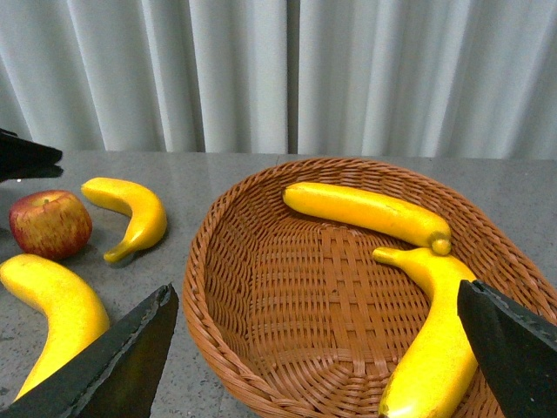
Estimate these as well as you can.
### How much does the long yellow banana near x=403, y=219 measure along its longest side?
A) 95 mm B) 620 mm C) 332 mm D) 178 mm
D

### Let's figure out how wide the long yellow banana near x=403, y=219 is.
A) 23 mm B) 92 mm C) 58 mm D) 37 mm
D

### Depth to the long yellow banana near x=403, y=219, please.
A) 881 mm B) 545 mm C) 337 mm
C

